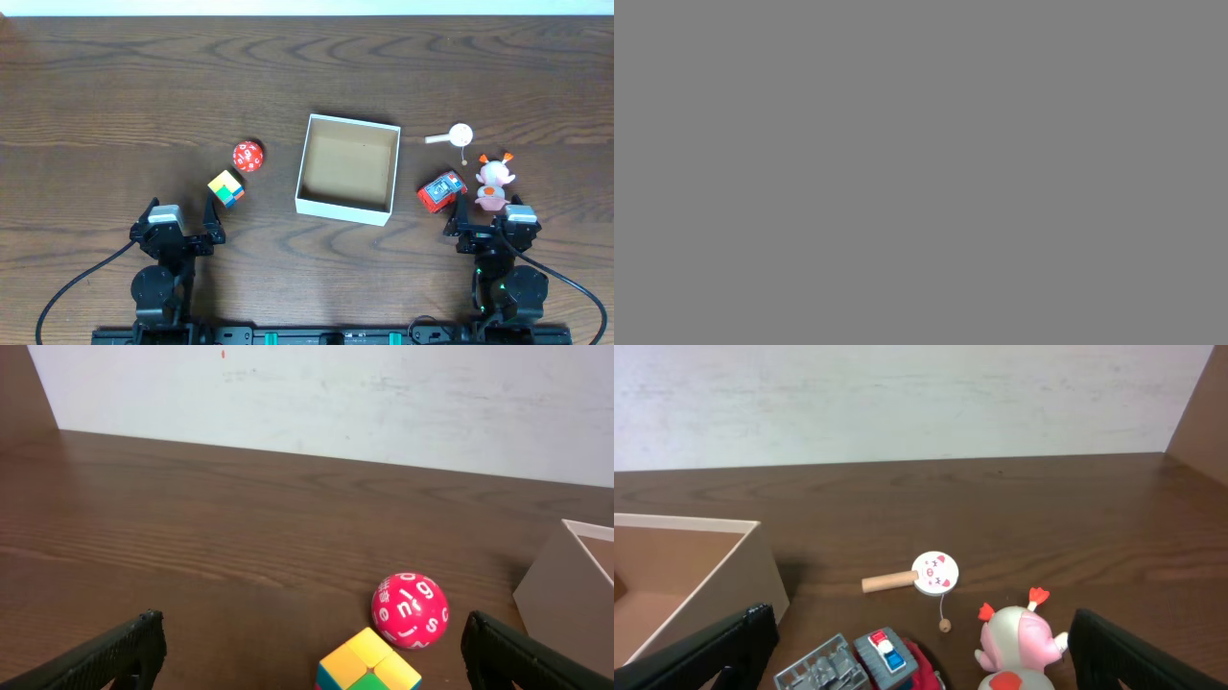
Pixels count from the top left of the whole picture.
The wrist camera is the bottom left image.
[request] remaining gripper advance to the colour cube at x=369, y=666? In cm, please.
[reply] 7.2 cm from the fingertips.
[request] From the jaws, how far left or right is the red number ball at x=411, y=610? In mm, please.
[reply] Should be 81 mm right.
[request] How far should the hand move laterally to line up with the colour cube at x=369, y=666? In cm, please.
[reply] About 4.1 cm right, I think.
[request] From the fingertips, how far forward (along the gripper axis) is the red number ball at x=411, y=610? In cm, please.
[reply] Something like 11.7 cm.
